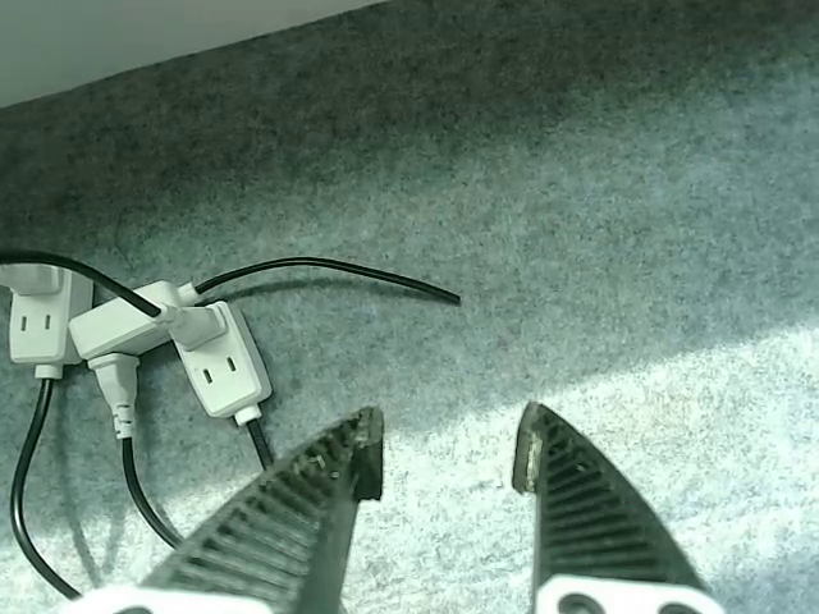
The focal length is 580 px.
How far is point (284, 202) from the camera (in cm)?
29.8
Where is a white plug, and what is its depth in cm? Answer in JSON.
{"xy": [225, 370], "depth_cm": 26.2}
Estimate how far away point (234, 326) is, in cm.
26.6
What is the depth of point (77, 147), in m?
0.31
